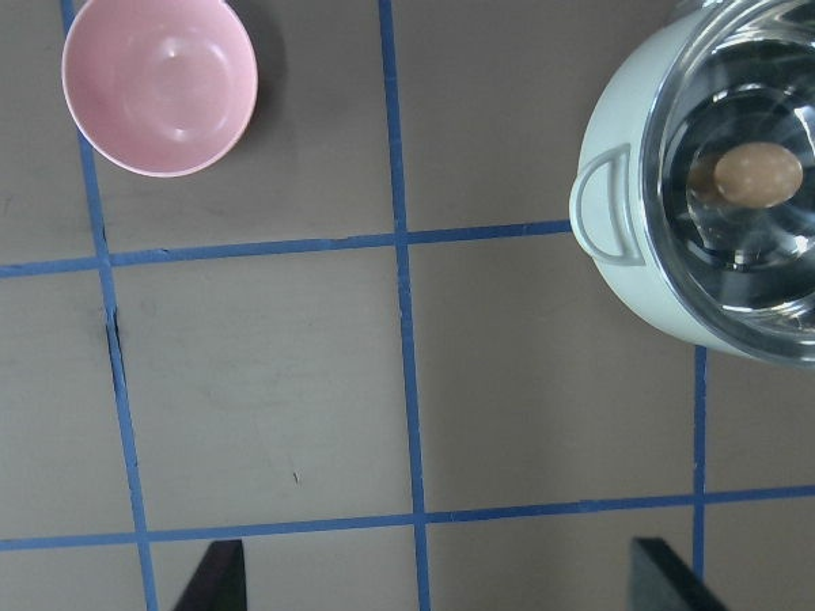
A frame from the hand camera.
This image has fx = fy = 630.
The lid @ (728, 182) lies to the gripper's right.
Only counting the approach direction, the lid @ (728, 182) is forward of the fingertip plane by 283 millimeters.
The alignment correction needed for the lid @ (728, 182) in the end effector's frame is 223 millimeters right and 128 millimeters up.
